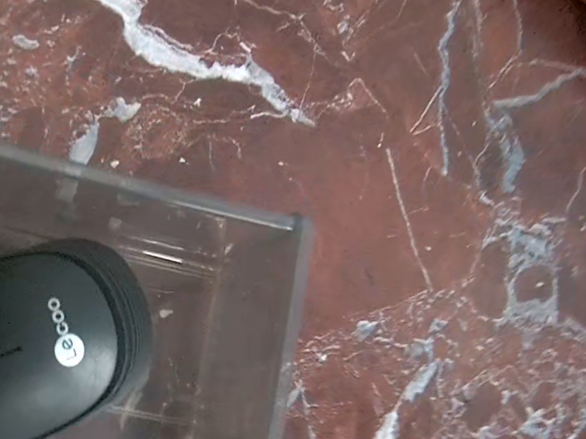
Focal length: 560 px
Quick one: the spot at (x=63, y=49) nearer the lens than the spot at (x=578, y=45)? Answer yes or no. Yes
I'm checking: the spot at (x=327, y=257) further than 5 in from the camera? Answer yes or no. Yes
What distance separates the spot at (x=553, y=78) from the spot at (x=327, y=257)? Around 5.3 in
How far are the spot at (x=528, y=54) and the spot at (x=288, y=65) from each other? Around 4.5 in
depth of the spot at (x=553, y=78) Around 12.3 in
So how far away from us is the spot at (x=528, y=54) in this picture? Around 12.2 in
